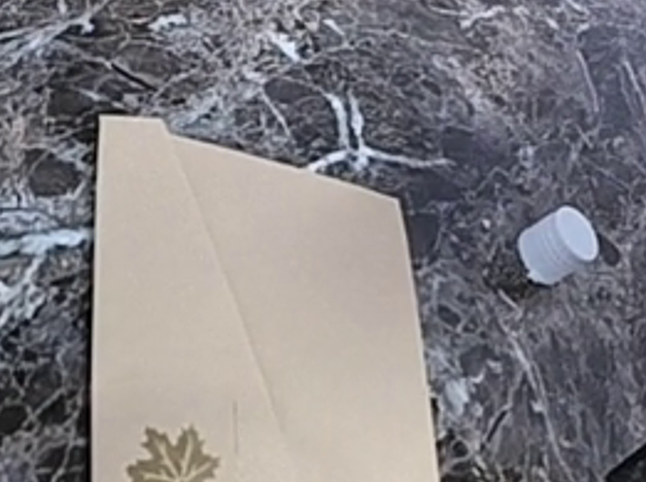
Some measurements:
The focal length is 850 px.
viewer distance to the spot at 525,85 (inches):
15.4
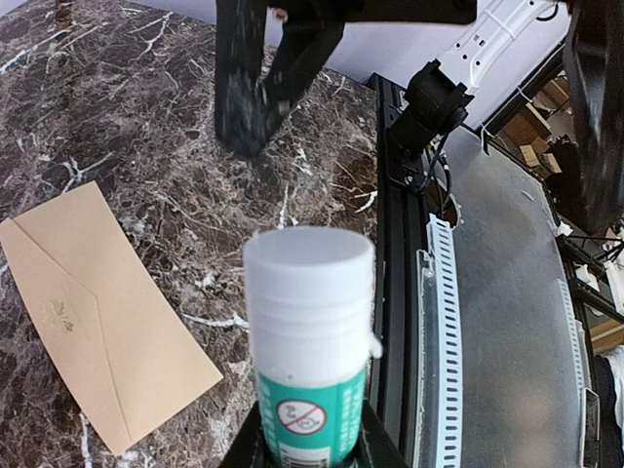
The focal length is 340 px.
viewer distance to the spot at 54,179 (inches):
10.3
